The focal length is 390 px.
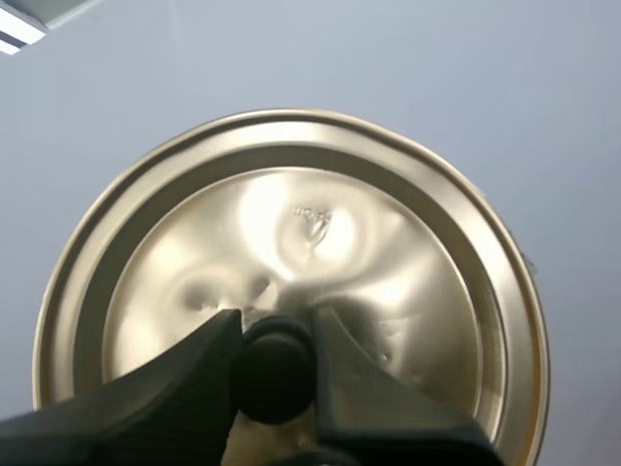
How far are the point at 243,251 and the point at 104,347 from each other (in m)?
0.063

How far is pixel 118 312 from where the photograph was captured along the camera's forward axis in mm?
145

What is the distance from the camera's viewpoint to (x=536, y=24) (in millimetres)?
296

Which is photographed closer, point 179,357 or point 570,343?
point 179,357

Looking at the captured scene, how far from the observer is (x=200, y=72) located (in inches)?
11.71

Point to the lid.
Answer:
[294,223]

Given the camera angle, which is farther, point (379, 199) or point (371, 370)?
point (379, 199)

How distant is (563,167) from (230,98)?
0.261 m

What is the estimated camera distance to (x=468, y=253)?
0.134m

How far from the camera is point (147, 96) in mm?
296

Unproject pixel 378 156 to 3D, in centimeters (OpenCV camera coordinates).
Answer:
(2.4, -2.6, 13.3)

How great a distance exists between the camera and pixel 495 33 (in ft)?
0.974

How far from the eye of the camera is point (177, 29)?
0.300 m

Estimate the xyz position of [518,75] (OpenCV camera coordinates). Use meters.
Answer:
(0.162, -0.123, 0.294)

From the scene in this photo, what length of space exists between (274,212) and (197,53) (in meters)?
0.217

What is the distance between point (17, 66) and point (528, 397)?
1.277ft

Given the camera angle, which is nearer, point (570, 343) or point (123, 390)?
point (123, 390)

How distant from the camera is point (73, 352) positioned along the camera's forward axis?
13.7 centimetres
